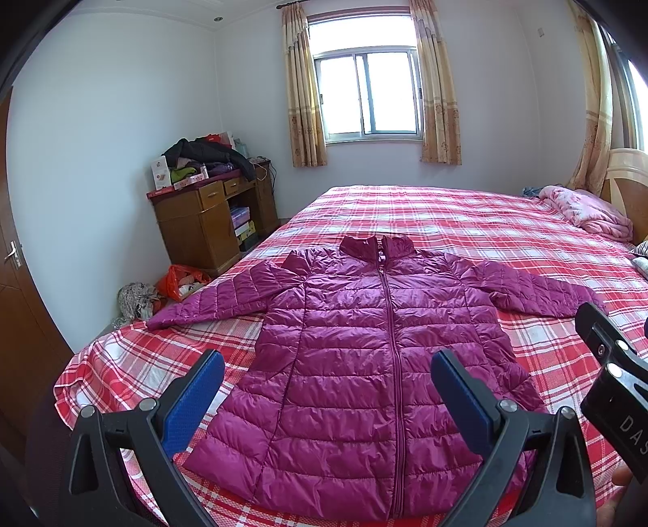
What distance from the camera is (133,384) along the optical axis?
0.31 meters

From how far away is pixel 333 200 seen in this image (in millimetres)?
1229

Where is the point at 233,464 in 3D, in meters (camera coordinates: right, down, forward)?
(-0.106, 0.208, 0.211)

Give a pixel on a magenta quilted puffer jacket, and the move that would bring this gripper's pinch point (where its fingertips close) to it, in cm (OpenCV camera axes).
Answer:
(364, 353), offset (5.3, 6.9, 21.4)

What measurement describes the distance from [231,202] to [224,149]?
48.7 cm

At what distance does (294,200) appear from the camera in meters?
2.49

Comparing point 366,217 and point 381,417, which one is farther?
point 366,217

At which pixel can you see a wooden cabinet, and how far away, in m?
[210,223], 1.609 m

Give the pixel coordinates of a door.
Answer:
[16, 259]

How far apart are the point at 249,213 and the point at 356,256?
1.93m

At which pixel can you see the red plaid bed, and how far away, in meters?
[465, 219], 0.846 meters

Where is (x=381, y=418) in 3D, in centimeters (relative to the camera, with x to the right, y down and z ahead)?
(6.4, 16.3, 25.9)

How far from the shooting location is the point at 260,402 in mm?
290

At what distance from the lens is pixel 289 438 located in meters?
0.25

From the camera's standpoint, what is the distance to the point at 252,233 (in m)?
2.29

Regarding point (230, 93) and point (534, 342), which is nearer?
point (534, 342)

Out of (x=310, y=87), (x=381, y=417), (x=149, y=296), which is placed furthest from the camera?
(x=310, y=87)

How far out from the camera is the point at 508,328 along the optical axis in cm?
35.3

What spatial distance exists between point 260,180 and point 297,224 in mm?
1523

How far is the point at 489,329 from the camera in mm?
337

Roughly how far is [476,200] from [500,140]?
1.28 meters
